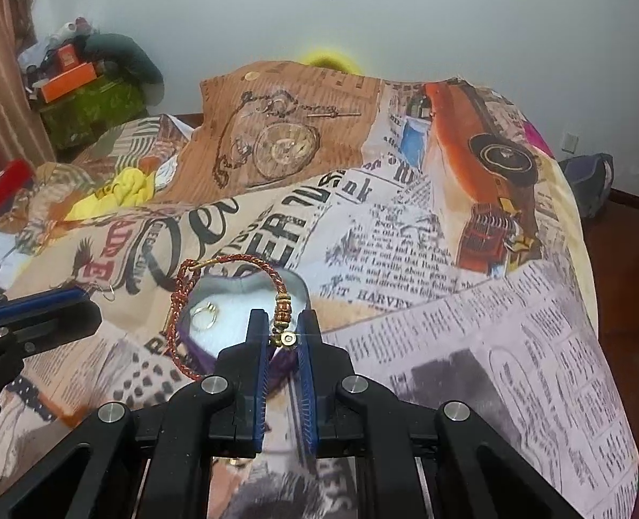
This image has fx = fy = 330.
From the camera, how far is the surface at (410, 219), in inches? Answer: 13.3 in
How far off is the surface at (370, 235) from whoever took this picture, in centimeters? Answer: 32.9 cm
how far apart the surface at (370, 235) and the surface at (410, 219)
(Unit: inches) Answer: 2.0 in
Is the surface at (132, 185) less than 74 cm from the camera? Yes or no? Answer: Yes
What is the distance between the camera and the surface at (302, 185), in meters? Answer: 0.411 m
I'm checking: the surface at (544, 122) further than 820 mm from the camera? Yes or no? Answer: Yes
